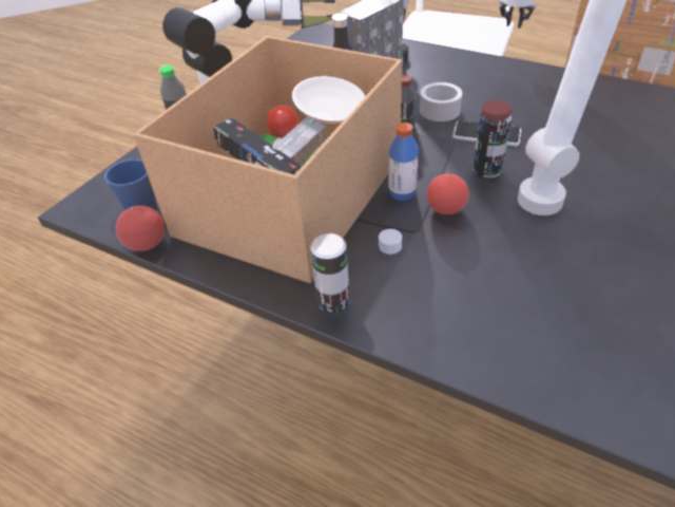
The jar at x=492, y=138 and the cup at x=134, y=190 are 26.8 in apart.
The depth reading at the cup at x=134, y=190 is 41.2 in.
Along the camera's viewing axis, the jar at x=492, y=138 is 41.8 in out.
